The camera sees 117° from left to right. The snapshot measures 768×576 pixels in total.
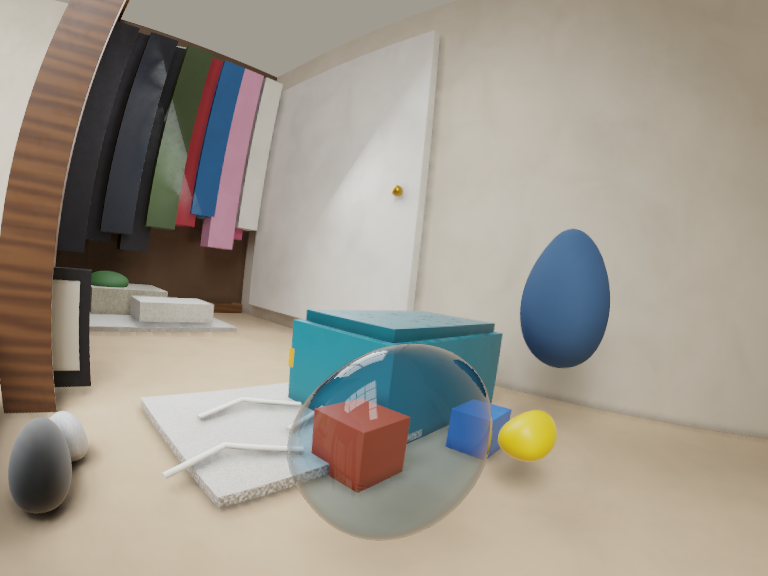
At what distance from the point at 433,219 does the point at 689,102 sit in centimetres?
159.9

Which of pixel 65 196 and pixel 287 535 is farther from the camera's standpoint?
pixel 65 196

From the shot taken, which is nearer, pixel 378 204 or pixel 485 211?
pixel 485 211

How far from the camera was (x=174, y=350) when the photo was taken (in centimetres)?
175.8

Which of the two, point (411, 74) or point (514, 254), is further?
point (411, 74)

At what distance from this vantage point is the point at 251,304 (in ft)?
10.888

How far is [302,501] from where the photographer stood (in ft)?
2.336

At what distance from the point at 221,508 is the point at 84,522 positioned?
0.286 m

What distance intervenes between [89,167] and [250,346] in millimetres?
1797

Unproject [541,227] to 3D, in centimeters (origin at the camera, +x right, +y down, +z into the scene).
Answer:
(79.4, -30.5, 177.5)

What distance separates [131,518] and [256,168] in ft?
10.344

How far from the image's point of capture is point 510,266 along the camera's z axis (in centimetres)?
187.9

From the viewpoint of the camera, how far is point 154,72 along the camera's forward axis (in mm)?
2262

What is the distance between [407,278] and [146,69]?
102.36 inches

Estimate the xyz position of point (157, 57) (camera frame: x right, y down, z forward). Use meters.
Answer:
(-1.812, -1.844, 2.245)

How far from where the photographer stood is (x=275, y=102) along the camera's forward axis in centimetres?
321.2

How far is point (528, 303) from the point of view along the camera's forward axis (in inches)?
46.09

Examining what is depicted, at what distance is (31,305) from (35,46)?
2.866 metres

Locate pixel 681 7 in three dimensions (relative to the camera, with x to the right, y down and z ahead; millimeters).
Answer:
(1608, -1516, 1173)

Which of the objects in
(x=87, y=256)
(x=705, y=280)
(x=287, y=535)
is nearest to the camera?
(x=287, y=535)

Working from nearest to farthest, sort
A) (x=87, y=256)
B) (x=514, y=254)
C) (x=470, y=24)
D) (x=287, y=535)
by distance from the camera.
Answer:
1. (x=287, y=535)
2. (x=514, y=254)
3. (x=470, y=24)
4. (x=87, y=256)

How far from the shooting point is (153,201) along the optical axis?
2480 millimetres

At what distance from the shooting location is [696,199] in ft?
4.140
